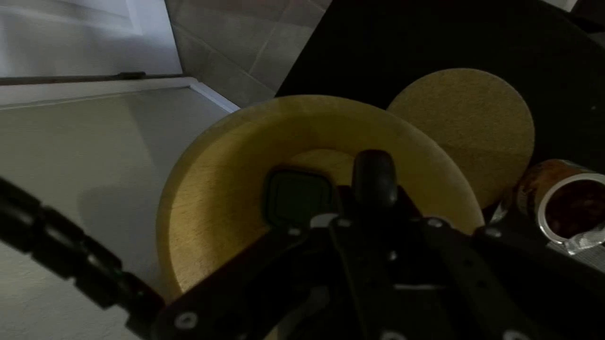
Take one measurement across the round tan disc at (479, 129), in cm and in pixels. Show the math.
Physical span ≈ 16.7 cm
Edge pixels: (427, 75), (522, 173)
Span in the image = √((522 - 427)² + (173 - 75)²) = 136 px
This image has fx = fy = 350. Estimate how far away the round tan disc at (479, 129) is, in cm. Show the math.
Distance = focal length × physical span / span in the image = 350 × 16.7 / 136 = 43.0 cm
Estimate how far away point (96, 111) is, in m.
0.71
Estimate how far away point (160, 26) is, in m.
1.09
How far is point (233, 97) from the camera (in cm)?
121.4
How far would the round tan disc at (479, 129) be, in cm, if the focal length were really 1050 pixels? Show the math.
Distance = focal length × physical span / span in the image = 1050 × 16.7 / 136 = 128.9 cm
